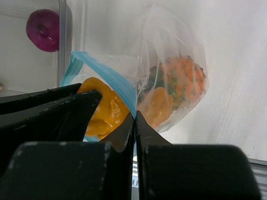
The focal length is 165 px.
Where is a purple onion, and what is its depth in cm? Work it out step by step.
Pixel: (42, 25)
Edges: (42, 9), (42, 50)
Size in the image = 50 − 9 = 41 px
Physical size ≈ 7.6 cm
Depth = focal length × physical size ÷ size in the image = 165 × 7.6 ÷ 41 = 30.6 cm
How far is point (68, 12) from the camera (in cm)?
35.6
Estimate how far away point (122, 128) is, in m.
0.107
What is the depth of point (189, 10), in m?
0.340
